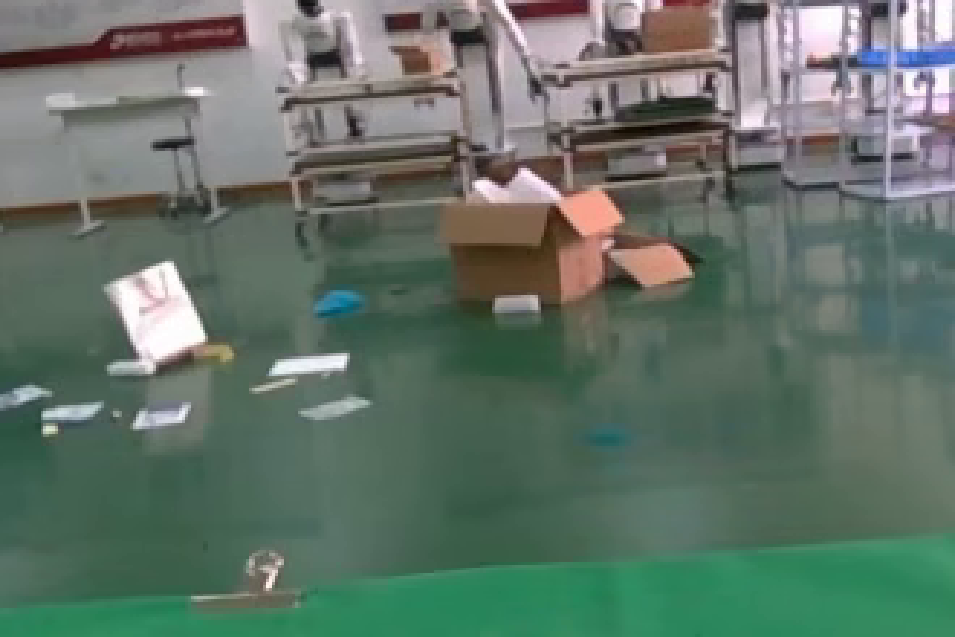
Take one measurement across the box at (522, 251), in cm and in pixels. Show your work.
Real size ~ 60.3 cm
Opposite edges: (451, 257), (604, 245)
Size in pixels = sqrt((604 - 451)**2 + (257 - 245)**2) = 153 px
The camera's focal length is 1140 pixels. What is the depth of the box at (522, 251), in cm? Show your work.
Depth = focal length * real size / size in pixels = 1140 * 60.3 / 153 = 449.3 cm
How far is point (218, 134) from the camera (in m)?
6.787
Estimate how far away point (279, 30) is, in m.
6.635
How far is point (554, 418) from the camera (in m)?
3.379
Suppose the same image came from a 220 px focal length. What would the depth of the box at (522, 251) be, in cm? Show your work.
Depth = focal length * real size / size in pixels = 220 * 60.3 / 153 = 86.7 cm
